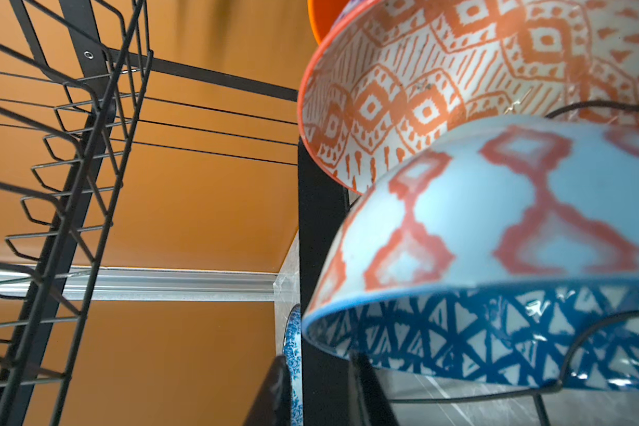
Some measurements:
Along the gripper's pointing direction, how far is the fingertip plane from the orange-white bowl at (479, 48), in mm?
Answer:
94 millimeters.
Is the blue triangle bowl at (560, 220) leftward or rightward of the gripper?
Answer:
Right.
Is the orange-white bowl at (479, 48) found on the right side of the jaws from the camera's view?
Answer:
Yes.
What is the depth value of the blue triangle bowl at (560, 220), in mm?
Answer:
52 millimeters.
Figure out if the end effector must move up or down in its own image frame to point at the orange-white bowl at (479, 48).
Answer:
Up.
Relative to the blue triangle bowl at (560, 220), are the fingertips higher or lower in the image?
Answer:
Lower.
